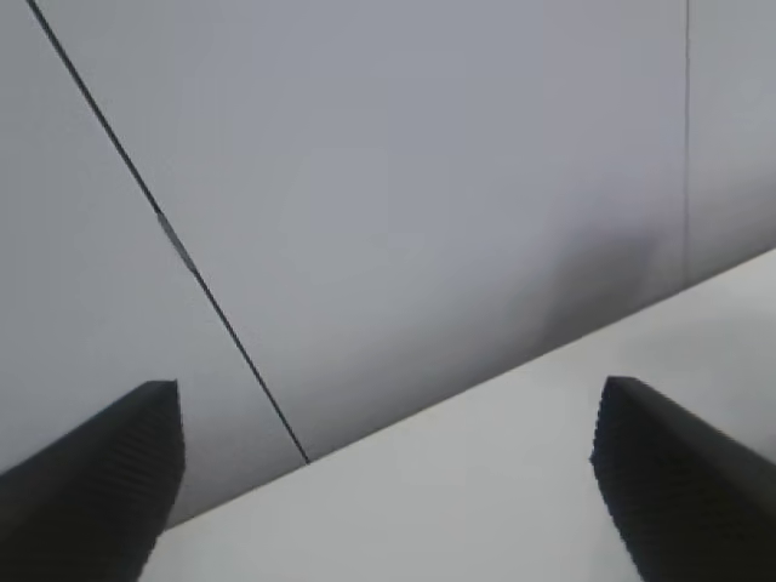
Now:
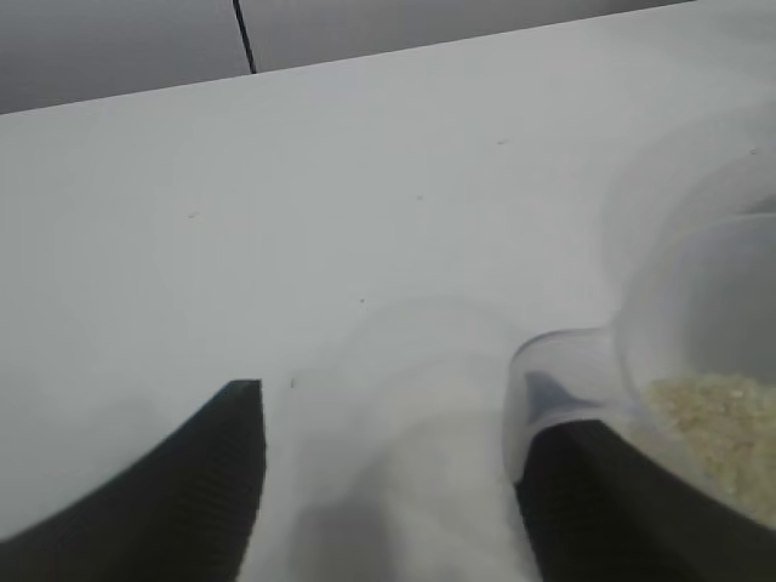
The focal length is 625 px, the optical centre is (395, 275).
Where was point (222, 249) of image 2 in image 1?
out of view
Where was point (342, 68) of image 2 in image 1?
[355, 452]
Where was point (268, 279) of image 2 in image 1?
out of view
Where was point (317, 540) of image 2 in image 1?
out of view
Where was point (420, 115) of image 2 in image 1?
[424, 501]
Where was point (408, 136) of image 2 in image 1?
[419, 528]
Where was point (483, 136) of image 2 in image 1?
[475, 518]
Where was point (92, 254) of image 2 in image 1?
out of view
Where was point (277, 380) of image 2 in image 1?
out of view
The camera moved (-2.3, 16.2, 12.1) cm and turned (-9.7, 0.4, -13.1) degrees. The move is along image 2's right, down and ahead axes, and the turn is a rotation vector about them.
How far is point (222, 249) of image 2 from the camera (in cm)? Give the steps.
Same point in image 1: out of view, so can't triangulate
Estimated depth: about 26.2 cm
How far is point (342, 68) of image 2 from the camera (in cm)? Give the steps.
Same point in image 1: (355, 452)
Lens distortion: small
Corrected for the turn = (355, 452) rotated by (9.7, -0.4, 13.1) degrees = (326, 329)
Disparity in y = 329 - 68 = 261 px
Pixels from centre = 329 - 275 = 54 px
Depth = (focal length * move down - pixels from centre * move ahead) / disparity = (625 * 16.2 - 54 * 12.1) / 261 = (10125 - 653.4) / 261 = 9471.6 / 261 = 36.3 cm
